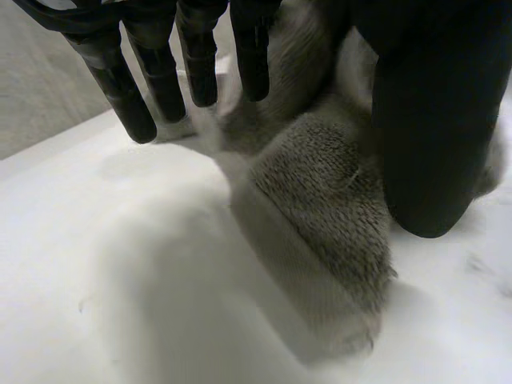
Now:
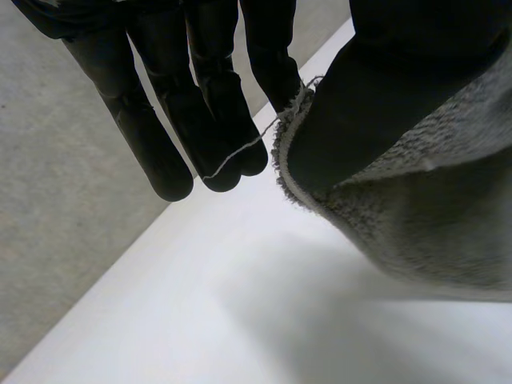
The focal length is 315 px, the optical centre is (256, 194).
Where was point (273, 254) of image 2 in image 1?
[128, 184]
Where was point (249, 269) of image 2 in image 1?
[97, 194]
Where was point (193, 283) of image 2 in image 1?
[28, 204]
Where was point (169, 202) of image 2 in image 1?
[45, 137]
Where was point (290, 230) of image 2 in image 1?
[156, 165]
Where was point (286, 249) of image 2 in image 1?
[143, 180]
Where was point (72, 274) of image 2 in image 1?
out of view
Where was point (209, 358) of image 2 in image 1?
[6, 271]
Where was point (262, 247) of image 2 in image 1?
[120, 177]
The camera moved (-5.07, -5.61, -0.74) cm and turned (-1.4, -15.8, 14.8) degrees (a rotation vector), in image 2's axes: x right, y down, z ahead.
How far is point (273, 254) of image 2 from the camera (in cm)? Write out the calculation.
Match in image 1: (128, 184)
Lens distortion: small
Without the rotation = (128, 184) rotated by (1.4, 15.8, -14.8) degrees = (221, 197)
Parallax in y = 197 - 254 = -57 px
Pixels from centre = 197 - 194 = 3 px
Depth = (focal length · move down - pixels from centre · move ahead) / parallax = (315 · (-5.61) - 3 · (-0.74)) / (-57) = (-1767.15 - (-2.22)) / (-57) = -1764.93 / (-57) = 31.0 cm
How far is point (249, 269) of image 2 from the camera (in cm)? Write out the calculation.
Match in image 1: (97, 194)
Lens distortion: small
Without the rotation = (97, 194) rotated by (1.4, 15.8, -14.8) degrees = (198, 213)
Parallax in y = 213 - 269 = -56 px
Pixels from centre = 213 - 194 = 19 px
Depth = (focal length · move down - pixels from centre · move ahead) / parallax = (315 · (-5.61) - 19 · (-0.74)) / (-56) = (-1767.15 - (-14.06)) / (-56) = -1753.09 / (-56) = 31.3 cm
